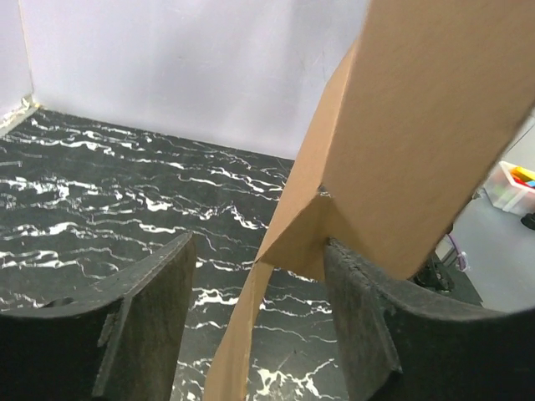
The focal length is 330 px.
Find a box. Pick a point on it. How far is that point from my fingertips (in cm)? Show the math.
Where the fingertips would meet: pixel (257, 244), depth ~ 14.9 cm
Box: pixel (512, 196), depth ~ 78.9 cm
Ahead = object depth - fingertip depth = 78.9 - 14.9 = 64.0 cm
Right of the fingertips ~ 61.3 cm
Down from the fingertips ~ -3.3 cm
Straight-line distance = sqrt(ahead**2 + right**2 + down**2) = sqrt(64.0**2 + 61.3**2 + (-3.3)**2) = 88.7 cm
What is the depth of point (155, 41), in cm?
63.2
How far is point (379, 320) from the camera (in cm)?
8.1
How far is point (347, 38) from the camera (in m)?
0.633
